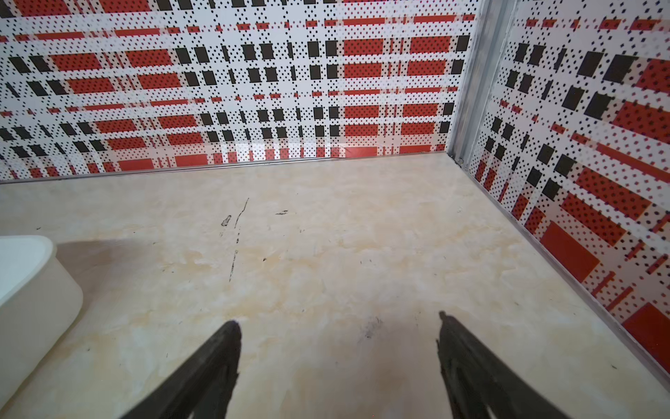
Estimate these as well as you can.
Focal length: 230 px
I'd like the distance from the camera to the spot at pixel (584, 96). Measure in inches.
I'd say 9.8 inches.
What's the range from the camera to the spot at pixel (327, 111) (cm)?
It's 44.2 centimeters away.
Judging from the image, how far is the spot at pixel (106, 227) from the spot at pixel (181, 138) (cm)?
Roughly 20.8 centimeters.
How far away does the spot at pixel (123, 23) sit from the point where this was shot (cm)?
Looks like 36.1 centimeters.
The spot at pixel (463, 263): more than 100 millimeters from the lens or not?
Yes.
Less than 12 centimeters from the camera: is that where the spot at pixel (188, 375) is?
Yes.
